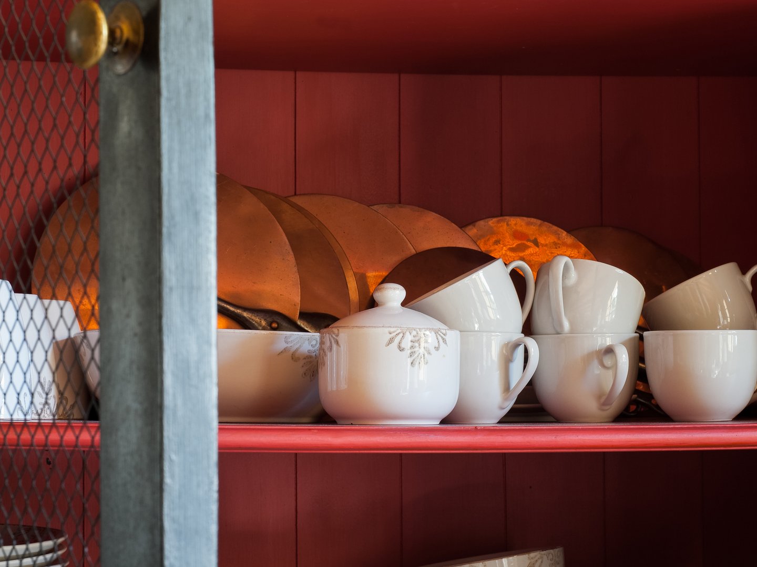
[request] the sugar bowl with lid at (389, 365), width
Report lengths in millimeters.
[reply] approximately 108 mm
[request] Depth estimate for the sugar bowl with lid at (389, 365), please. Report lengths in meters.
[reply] approximately 0.892 m
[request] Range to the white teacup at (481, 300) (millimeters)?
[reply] approximately 951 mm
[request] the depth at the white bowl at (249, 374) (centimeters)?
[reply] approximately 95.3 cm
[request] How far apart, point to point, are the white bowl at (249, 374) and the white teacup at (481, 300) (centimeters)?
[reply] approximately 19.8 cm
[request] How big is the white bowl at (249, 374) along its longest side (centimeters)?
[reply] approximately 19.7 cm
